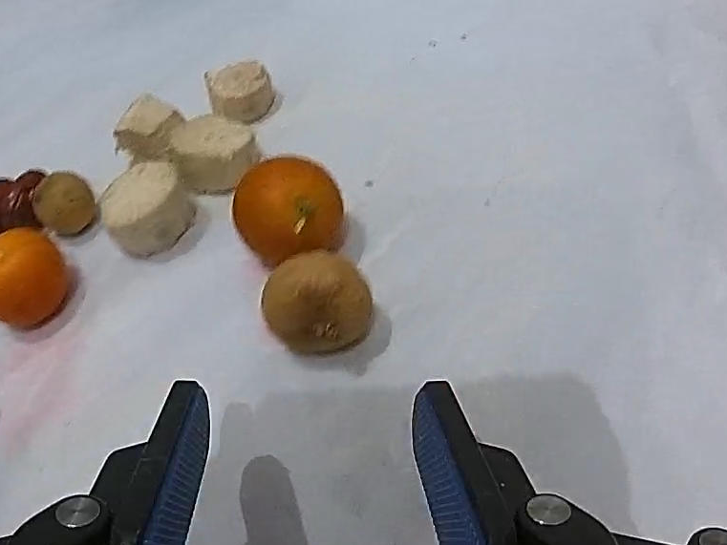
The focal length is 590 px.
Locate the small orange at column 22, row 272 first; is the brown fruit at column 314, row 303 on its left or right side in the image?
Right.

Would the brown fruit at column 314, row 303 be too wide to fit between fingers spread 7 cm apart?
No.

